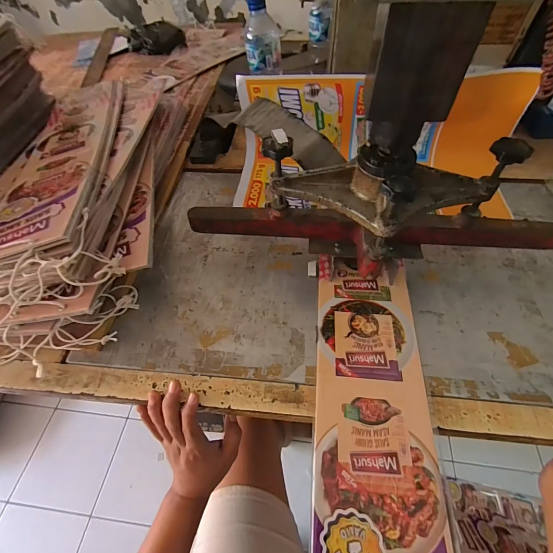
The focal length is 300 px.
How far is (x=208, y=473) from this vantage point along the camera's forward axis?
390 millimetres

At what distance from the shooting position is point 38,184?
444 millimetres

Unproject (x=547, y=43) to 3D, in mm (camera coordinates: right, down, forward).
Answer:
(356, -306, 401)

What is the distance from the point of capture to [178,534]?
1.253ft

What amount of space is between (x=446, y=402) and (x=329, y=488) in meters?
0.165

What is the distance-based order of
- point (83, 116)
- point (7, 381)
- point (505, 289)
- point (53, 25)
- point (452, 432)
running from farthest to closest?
point (53, 25) > point (83, 116) > point (505, 289) > point (7, 381) > point (452, 432)

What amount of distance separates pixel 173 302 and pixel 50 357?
6.51 inches

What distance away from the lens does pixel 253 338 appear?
1.313 feet

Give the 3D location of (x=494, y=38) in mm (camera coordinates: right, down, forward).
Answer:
(312, -342, 437)

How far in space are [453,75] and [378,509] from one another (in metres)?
0.389

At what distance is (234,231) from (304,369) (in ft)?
0.690

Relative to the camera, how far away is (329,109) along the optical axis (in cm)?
55.1

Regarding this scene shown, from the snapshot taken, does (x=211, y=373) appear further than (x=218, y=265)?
No

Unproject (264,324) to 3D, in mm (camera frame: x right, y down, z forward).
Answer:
(-16, 65, 411)

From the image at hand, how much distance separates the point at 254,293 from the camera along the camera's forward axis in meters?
0.440

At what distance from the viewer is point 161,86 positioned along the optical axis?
0.674 metres

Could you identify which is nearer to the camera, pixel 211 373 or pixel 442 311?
pixel 211 373

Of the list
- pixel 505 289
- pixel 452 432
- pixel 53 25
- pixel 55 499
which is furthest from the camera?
pixel 53 25

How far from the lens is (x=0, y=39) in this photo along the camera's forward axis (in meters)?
0.628

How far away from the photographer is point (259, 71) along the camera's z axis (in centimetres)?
59.7

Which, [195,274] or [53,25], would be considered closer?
[195,274]

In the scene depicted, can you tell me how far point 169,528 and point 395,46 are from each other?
559 mm

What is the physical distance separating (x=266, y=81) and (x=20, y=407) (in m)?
1.539
